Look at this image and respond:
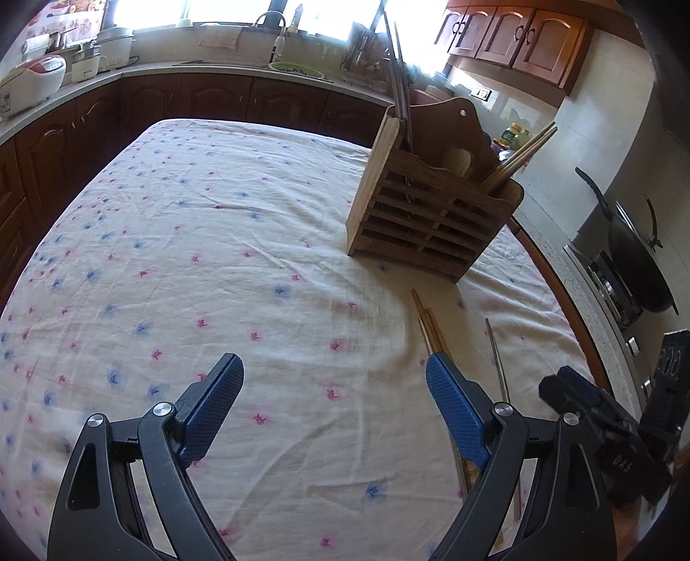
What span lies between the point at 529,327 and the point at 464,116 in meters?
0.275

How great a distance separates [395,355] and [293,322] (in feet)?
0.273

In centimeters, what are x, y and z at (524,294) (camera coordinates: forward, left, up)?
(33.1, -29.5, -1.8)

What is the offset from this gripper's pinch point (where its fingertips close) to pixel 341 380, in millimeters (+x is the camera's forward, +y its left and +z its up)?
(43, -7, -31)

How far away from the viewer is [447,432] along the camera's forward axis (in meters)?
0.165

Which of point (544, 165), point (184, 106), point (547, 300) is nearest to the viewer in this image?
point (547, 300)

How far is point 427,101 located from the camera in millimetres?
1279

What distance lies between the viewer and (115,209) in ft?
0.673

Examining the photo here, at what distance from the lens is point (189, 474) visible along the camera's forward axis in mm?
103

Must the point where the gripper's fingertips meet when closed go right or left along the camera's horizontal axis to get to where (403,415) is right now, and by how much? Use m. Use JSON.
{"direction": "right", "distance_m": 0.051}

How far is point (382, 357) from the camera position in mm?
196

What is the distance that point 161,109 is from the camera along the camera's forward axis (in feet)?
2.874

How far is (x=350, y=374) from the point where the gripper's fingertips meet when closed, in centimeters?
5.8

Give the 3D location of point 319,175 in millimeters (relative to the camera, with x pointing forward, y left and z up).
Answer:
(361, 17, 154)

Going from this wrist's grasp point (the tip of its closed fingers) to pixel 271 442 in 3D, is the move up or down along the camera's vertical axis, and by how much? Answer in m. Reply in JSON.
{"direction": "down", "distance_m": 0.058}

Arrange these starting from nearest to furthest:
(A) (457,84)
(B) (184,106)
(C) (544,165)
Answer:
(C) (544,165), (B) (184,106), (A) (457,84)

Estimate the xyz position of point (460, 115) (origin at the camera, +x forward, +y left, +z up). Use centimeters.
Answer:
(20.7, -13.0, 16.9)

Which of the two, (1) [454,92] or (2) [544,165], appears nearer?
(2) [544,165]

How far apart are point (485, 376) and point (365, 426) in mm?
136

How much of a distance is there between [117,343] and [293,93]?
48.54 inches

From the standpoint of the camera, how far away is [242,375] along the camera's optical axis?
108mm

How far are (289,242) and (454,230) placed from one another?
0.163 m

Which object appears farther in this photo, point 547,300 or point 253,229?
point 547,300

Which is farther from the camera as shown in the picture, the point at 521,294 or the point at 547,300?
the point at 547,300

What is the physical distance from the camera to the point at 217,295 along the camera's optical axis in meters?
0.186

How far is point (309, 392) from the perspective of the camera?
16.1 cm

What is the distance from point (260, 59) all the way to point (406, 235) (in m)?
1.622
